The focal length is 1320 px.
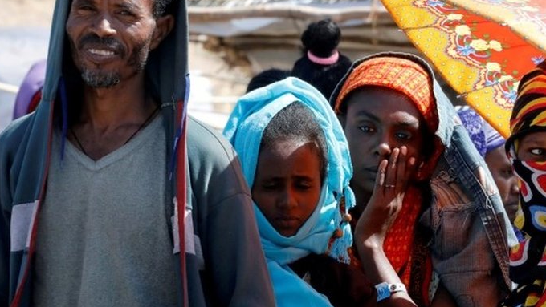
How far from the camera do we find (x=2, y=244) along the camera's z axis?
3534 mm

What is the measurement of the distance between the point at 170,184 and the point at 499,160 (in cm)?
264

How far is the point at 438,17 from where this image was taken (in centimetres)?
467

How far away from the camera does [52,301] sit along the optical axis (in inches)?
135

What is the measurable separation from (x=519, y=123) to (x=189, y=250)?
1.10 meters

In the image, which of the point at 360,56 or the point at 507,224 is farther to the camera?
the point at 360,56

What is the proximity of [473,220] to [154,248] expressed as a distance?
58.0 inches

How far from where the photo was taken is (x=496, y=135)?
5.85 metres

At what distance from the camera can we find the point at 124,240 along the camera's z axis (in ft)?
11.1

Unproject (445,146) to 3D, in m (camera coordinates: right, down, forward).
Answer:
(0.61, -0.03, 4.67)

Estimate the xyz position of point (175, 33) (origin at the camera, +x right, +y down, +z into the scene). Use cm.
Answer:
(-27, -34, 368)

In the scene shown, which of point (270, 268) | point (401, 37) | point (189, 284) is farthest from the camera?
point (401, 37)

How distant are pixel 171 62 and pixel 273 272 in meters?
0.79

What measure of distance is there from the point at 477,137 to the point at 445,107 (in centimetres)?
66

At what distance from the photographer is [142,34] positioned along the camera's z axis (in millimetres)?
3556

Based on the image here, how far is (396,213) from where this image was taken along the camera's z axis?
4.49 meters

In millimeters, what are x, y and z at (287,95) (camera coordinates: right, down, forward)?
(46, -190, 4320)

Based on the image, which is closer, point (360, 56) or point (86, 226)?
point (86, 226)

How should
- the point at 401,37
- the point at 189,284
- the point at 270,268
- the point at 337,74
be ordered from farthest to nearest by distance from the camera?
the point at 401,37 > the point at 337,74 > the point at 270,268 > the point at 189,284

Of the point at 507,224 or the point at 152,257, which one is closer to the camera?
the point at 152,257

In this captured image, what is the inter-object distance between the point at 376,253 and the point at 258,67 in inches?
288

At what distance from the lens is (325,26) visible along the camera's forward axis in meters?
6.39

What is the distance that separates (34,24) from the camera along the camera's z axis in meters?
45.1
